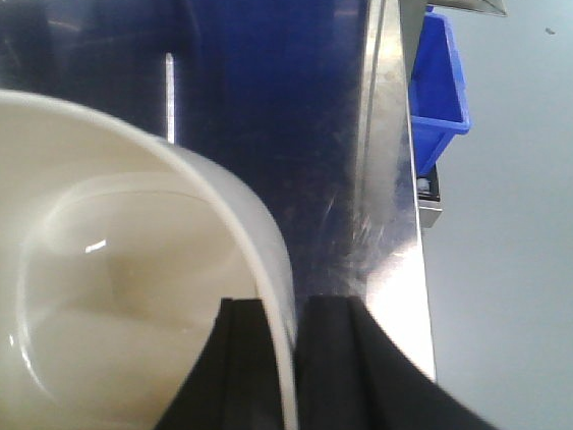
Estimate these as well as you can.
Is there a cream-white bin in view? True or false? true
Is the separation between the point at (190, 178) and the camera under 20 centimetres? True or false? true
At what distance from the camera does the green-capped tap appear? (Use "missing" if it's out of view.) missing
